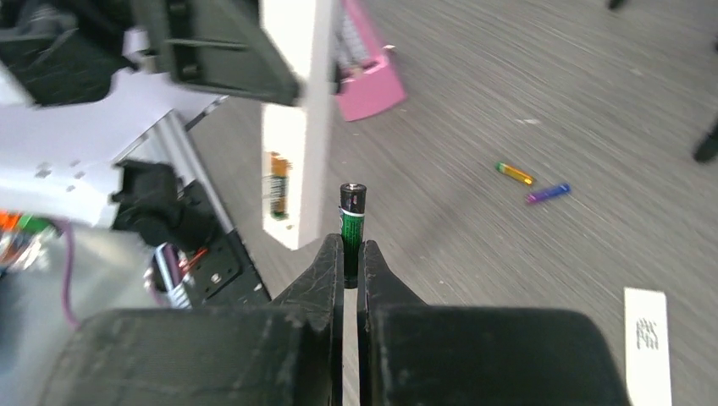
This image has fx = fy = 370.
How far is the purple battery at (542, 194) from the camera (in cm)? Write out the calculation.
Physical size ≈ 4.5 cm
Edge pixels: (526, 200), (570, 186)
Size in pixels = sqrt((570 - 526)^2 + (200 - 186)^2) = 46 px
Distance from the camera = focal length * physical size / size in pixels = 370 * 4.5 / 46 = 36.2 cm
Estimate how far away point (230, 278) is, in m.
0.481
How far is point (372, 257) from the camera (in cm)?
11.7
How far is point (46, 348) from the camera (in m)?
0.567
